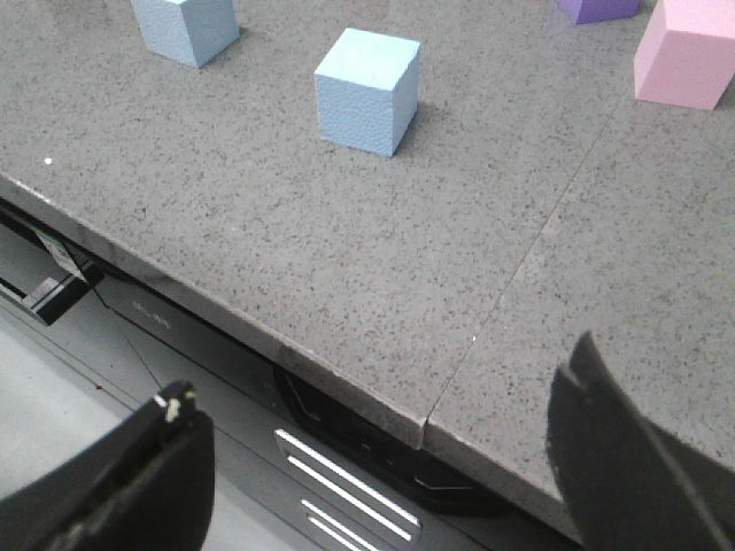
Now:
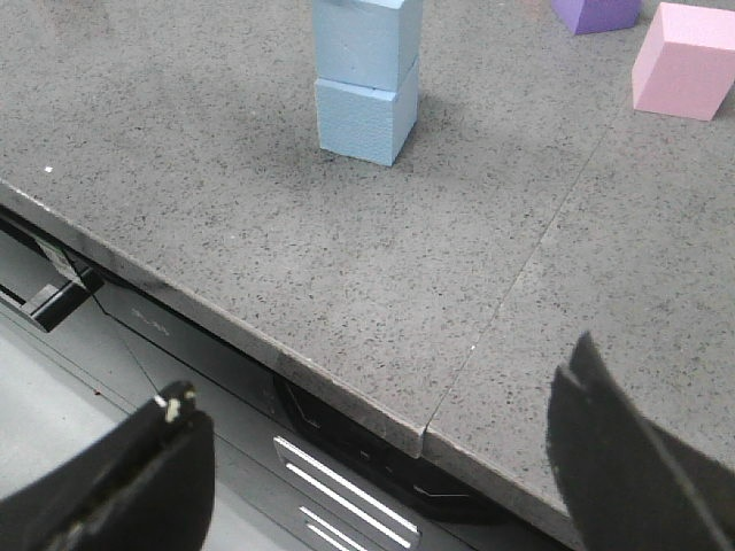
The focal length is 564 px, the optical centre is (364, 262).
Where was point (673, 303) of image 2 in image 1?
[674, 294]
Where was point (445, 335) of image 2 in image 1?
[445, 327]
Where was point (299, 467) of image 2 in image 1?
[300, 460]
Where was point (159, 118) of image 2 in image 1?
[158, 109]
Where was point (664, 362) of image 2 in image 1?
[665, 352]
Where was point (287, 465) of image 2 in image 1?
[288, 458]
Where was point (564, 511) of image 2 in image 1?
[564, 504]
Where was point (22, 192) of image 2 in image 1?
[22, 184]
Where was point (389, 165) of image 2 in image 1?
[390, 156]
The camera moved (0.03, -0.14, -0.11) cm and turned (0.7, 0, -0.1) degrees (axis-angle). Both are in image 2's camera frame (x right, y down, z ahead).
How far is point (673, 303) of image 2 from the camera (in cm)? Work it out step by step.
Same point in image 1: (674, 294)
Lens distortion: small
Without the rotation = (674, 294) rotated by (-0.7, 0, 0.1) degrees = (674, 301)
Shift in y = 301 - 303 = -2 px, too small to triangulate
Depth by eye ≈ 35.0 cm
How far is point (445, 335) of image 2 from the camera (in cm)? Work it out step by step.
Same point in image 1: (445, 327)
Lens distortion: small
Without the rotation = (445, 327) rotated by (-0.7, 0, 0.1) degrees = (445, 334)
Shift in y = 334 - 335 = -1 px, too small to triangulate
Depth by eye ≈ 33.7 cm
